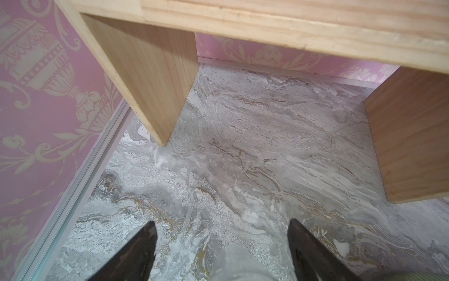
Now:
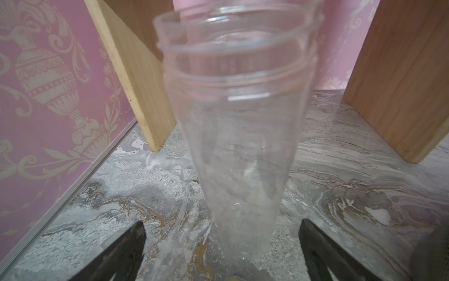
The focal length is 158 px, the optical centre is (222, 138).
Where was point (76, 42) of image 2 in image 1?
out of view
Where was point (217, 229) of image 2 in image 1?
[214, 239]
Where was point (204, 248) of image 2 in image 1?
[204, 253]
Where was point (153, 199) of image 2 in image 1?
[163, 201]
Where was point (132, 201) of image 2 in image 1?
[145, 201]
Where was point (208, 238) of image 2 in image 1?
[207, 245]
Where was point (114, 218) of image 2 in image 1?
[132, 215]
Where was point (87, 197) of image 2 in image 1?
[105, 189]
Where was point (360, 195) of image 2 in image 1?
[334, 227]
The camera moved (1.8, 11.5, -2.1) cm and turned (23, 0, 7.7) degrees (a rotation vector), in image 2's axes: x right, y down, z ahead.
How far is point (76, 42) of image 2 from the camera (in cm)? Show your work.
In image 1: out of view, so can't triangulate
Depth ≈ 30.3 cm
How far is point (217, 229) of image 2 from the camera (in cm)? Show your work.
In image 1: (214, 239)
Lens distortion: small, but non-square pixels can throw off triangulation
Depth ≈ 17.1 cm
